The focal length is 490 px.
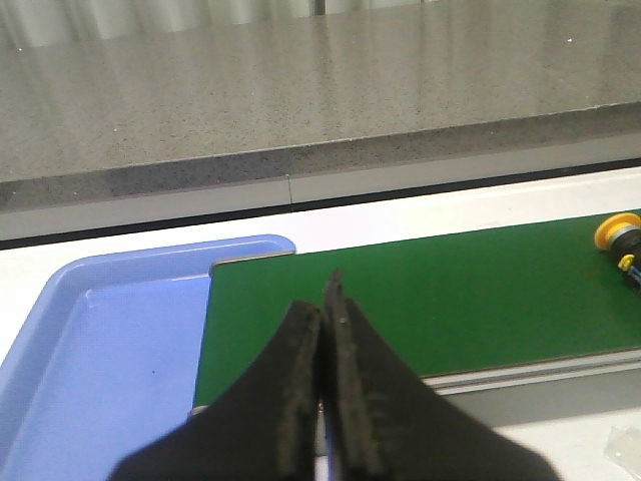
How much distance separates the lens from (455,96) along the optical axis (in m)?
0.656

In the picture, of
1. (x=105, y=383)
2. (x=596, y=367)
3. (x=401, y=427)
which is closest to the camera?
(x=401, y=427)

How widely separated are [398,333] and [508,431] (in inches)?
4.57

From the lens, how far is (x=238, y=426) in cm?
6.7

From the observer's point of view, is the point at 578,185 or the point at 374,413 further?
the point at 578,185

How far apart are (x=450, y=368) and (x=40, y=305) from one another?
39.5 cm

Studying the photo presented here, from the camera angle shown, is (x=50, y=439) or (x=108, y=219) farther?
(x=108, y=219)

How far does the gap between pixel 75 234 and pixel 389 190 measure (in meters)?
0.407

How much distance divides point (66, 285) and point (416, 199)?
418 millimetres

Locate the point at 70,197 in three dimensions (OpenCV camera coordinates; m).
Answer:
(-0.302, -0.024, 0.596)

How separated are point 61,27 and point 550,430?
1189mm

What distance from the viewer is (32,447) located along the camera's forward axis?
39.1cm

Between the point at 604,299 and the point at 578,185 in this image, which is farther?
the point at 578,185

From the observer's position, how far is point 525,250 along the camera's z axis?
16.95 inches

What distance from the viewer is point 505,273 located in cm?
40.9

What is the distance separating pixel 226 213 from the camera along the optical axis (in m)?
0.638

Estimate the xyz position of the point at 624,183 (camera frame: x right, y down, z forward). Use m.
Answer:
(0.379, -0.043, 0.620)

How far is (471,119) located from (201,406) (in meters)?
0.445

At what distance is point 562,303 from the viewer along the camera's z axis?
37.7 cm

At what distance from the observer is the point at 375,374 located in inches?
3.18

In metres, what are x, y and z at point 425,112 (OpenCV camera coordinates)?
(0.132, -0.134, 0.625)

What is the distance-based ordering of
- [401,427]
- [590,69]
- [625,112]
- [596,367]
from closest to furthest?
1. [401,427]
2. [596,367]
3. [625,112]
4. [590,69]

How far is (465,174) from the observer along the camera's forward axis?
25.11 inches
